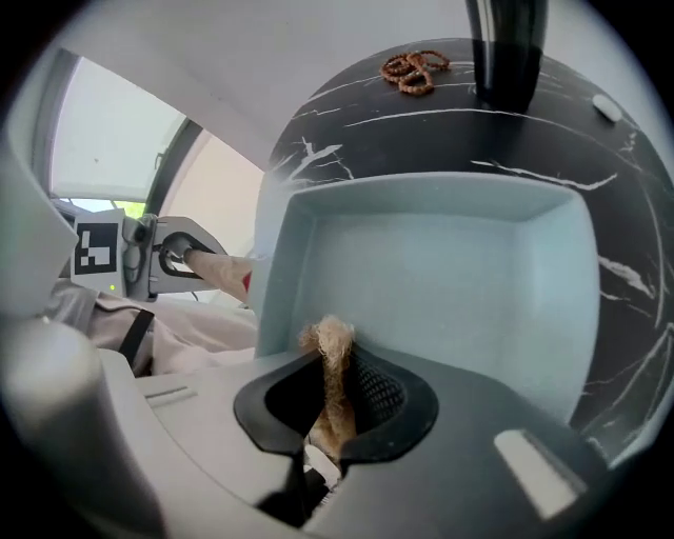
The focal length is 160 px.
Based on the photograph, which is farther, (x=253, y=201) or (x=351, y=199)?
(x=253, y=201)

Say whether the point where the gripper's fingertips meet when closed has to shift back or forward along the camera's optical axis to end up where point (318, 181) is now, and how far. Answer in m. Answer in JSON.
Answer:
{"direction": "forward", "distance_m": 0.056}

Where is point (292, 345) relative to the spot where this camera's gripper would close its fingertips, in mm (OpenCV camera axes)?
(-35, 19, 26)

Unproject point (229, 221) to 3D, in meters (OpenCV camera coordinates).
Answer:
(-0.744, -0.309, 0.941)

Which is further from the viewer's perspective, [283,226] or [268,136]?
[268,136]

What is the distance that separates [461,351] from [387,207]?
106 mm

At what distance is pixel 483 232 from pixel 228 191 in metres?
1.12

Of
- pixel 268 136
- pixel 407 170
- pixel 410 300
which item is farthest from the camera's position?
pixel 268 136

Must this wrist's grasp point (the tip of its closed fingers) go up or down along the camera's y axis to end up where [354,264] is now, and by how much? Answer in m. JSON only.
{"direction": "up", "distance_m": 0.055}

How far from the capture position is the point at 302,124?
0.718 feet

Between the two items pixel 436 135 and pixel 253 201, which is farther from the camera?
pixel 253 201

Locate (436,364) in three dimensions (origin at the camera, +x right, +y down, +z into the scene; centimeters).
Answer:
(6.2, 6.2, 8.2)

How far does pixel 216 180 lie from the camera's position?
0.71 m

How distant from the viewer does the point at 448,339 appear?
8.1 centimetres

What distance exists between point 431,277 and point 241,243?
1333mm

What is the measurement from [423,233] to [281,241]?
0.10m

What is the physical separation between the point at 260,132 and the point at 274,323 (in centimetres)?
63.5

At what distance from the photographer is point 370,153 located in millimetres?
138

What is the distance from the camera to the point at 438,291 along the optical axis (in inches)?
3.52

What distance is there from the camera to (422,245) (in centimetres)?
9.9

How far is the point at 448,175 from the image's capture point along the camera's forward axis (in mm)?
67

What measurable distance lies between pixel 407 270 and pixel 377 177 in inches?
2.44

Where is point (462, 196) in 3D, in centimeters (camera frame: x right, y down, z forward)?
(7.2, -4.1, 7.4)

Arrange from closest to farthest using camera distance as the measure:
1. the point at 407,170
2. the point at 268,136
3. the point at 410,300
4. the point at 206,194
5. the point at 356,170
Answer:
the point at 410,300 → the point at 407,170 → the point at 356,170 → the point at 268,136 → the point at 206,194

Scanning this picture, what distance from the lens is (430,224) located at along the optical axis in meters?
0.10

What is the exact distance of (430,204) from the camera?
91 mm

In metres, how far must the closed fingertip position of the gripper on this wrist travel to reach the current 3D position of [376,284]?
0.05
